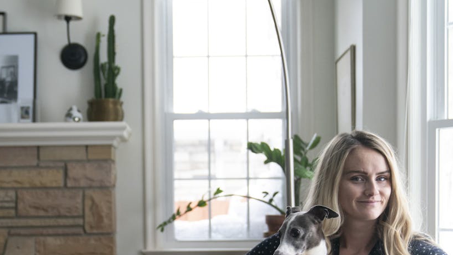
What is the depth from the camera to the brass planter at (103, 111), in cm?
333.2
